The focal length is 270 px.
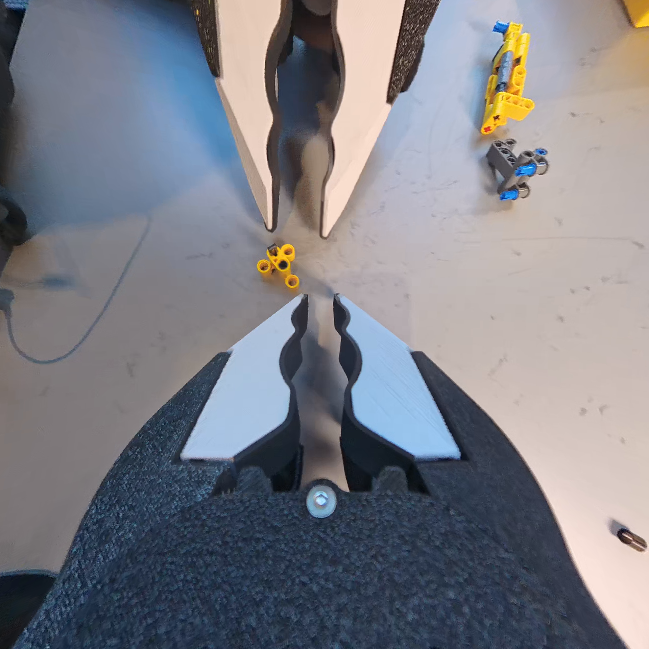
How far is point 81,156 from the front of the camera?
161 mm

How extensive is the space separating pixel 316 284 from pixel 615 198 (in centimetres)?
20.5

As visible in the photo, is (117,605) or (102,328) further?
(102,328)

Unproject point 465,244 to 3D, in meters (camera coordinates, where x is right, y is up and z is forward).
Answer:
(0.087, 0.049, 0.168)

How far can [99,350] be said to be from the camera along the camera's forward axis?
146mm

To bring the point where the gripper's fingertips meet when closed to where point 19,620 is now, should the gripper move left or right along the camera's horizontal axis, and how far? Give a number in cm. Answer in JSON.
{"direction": "left", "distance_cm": 12.8}

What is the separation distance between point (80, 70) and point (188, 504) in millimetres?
256

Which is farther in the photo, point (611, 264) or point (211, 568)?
point (611, 264)

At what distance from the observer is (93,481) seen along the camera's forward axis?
137 millimetres

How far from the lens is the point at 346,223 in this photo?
0.166m

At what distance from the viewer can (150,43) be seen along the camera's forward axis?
0.175m

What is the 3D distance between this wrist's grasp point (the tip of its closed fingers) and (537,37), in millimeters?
247

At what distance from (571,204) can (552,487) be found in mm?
173

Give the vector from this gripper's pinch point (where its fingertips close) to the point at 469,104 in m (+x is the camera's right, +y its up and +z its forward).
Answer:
(0.097, 0.133, 0.030)

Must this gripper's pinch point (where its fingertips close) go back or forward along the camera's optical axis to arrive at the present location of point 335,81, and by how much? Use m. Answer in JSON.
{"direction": "forward", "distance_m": 0.026}

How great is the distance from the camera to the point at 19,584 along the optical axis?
124 mm

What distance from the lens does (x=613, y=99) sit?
0.623ft

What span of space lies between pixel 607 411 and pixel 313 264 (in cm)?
19.1

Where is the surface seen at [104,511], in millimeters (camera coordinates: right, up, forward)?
(-43, -36, 53)

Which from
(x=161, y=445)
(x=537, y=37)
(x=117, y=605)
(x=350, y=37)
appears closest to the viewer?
(x=117, y=605)

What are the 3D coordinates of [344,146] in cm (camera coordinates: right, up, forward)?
(0.9, 8.0, 12.2)

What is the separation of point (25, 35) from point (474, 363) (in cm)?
34.1

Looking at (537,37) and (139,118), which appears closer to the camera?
(139,118)

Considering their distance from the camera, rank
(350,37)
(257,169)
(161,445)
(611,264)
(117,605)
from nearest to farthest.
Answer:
(117,605) < (161,445) < (350,37) < (257,169) < (611,264)

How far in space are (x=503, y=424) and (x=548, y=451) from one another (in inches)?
1.14

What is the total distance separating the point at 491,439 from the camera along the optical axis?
2.63 inches

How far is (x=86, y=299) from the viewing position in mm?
150
